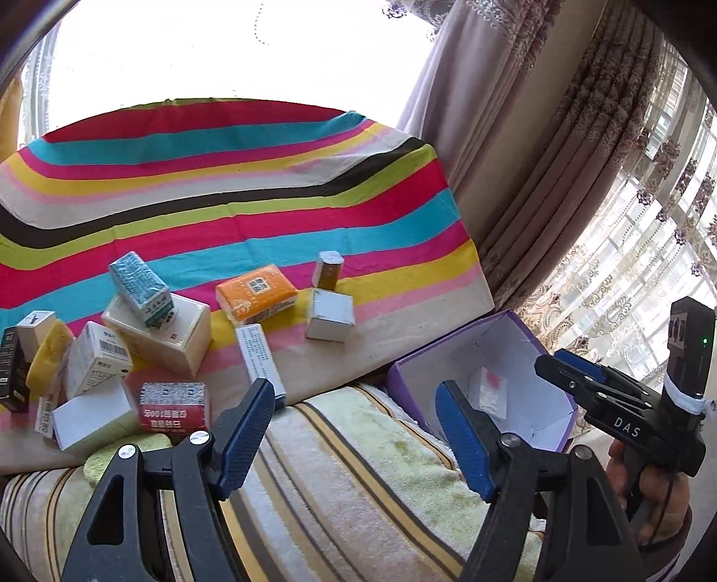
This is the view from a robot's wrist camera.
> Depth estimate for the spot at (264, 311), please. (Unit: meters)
0.264
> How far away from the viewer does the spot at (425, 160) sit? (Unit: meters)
0.476
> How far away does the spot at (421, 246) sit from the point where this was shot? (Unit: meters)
0.476
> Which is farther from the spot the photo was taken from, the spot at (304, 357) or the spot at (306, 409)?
spot at (304, 357)
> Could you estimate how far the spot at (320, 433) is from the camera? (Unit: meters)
0.179
